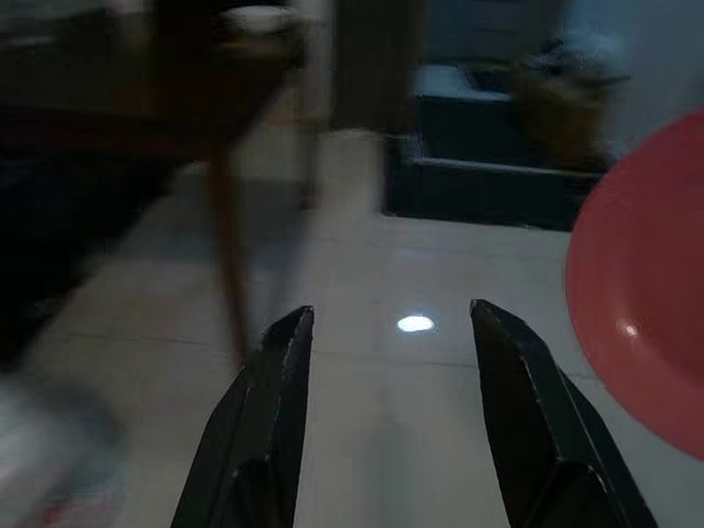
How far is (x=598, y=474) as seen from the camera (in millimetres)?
64

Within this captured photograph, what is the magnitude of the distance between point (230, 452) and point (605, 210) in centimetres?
24.9

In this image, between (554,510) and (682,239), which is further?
(682,239)

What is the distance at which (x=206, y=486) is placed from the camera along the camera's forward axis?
0.213 feet

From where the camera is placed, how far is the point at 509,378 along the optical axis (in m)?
0.09

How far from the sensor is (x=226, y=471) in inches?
2.59

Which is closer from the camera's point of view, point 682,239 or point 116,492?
point 682,239

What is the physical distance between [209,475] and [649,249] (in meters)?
0.25

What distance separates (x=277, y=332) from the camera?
0.313 feet

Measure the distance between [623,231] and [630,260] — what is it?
19 mm

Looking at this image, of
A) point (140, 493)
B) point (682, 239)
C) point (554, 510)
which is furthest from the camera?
point (140, 493)

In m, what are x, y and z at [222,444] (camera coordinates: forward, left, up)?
(0.070, 0.021, -0.029)

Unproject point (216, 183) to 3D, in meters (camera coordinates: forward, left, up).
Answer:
(0.746, 0.233, 0.130)

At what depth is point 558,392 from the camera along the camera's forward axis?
0.247ft

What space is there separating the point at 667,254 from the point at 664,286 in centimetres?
3.1

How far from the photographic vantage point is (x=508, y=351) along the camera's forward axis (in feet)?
0.28

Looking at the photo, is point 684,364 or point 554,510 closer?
point 554,510

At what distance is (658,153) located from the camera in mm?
228

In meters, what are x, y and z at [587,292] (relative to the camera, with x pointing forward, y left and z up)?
(0.301, -0.156, -0.021)

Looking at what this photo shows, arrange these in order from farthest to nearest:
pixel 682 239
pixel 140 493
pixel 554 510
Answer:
1. pixel 140 493
2. pixel 682 239
3. pixel 554 510

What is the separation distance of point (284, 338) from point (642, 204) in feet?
0.74

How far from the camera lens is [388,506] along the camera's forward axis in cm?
84.0
